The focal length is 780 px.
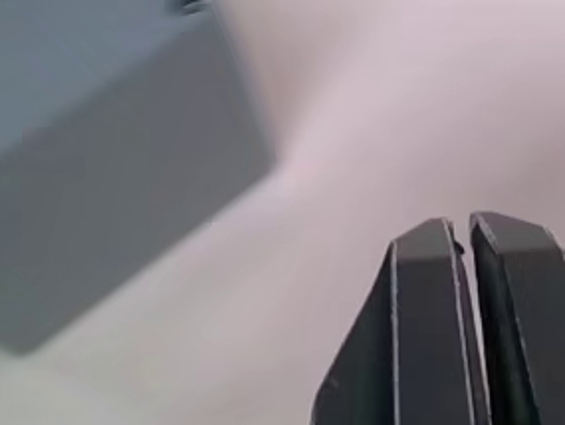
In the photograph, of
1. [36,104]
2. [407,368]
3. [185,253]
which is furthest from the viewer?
[185,253]

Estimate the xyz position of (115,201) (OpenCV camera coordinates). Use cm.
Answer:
(-3.2, -0.2, 15.7)

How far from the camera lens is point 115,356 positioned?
17.1 centimetres

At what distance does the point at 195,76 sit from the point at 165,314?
0.06 meters

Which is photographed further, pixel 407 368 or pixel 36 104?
pixel 36 104

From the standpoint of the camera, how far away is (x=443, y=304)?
0.07 meters

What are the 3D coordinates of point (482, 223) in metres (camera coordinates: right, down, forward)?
(0.024, 0.001, 0.092)

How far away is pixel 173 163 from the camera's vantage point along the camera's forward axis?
0.16 meters

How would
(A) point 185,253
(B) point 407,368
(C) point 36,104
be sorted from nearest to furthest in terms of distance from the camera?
1. (B) point 407,368
2. (C) point 36,104
3. (A) point 185,253

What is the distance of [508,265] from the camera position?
0.253 feet

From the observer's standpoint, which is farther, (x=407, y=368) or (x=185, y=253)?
(x=185, y=253)

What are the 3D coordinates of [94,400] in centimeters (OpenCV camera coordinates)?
(-3.8, 3.9, 16.7)

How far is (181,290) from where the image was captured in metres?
0.18

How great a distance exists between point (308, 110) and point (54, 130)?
0.235ft

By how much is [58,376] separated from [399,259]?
109mm

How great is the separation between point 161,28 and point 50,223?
0.139 ft

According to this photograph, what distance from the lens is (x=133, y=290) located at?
0.583ft

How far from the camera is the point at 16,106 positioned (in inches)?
5.27

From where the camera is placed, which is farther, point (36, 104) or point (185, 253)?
point (185, 253)

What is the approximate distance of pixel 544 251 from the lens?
79 millimetres

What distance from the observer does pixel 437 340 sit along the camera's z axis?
0.230 ft

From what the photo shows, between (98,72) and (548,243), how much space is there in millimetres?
83
